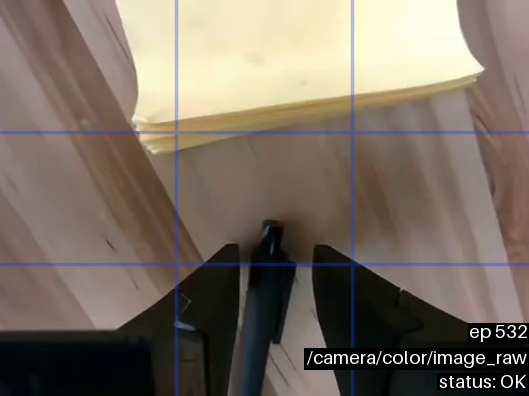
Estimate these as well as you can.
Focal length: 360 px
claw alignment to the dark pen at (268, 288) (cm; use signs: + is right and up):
(-0.5, -0.7)
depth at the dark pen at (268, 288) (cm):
10.9
